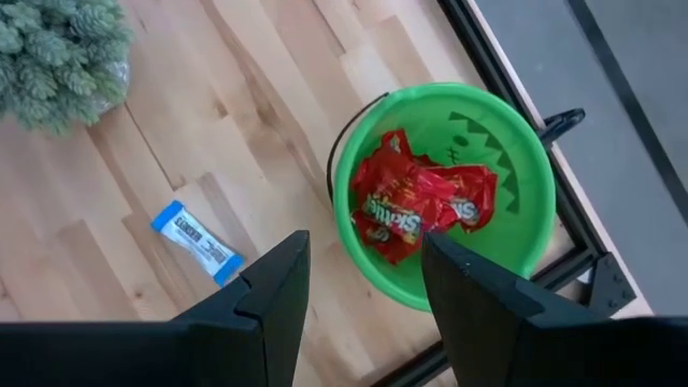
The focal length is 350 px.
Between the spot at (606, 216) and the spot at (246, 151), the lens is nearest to the spot at (246, 151).
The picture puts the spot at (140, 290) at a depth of 0.344 m.
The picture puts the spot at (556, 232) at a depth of 0.402 m.
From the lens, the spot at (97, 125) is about 0.348 m away.
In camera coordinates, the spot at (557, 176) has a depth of 0.393 m.
